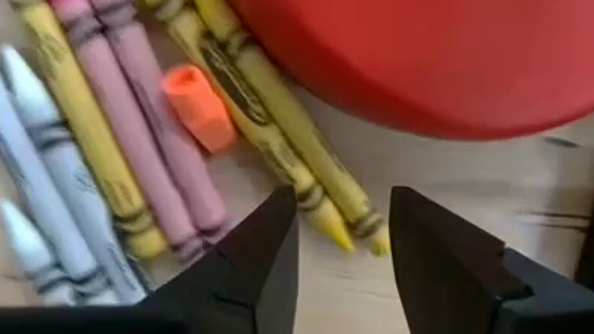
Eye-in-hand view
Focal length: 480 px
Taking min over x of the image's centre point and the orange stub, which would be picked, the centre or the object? the object
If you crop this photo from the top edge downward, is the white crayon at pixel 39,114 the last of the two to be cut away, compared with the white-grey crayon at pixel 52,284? no
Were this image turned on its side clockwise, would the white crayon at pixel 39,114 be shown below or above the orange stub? above
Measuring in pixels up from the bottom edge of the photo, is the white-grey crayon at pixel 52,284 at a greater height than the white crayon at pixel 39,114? no
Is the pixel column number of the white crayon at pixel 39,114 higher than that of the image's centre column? no
